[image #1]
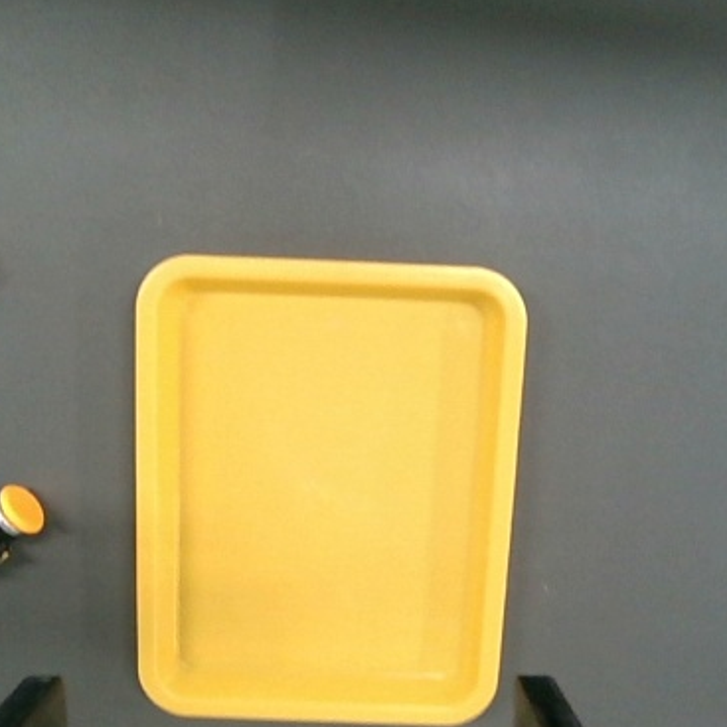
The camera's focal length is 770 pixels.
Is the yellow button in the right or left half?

Left.

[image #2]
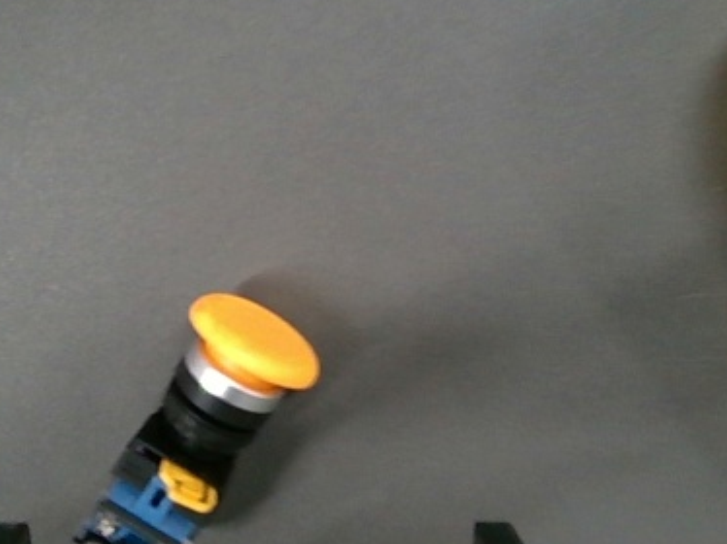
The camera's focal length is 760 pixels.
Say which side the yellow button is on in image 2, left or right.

Left.

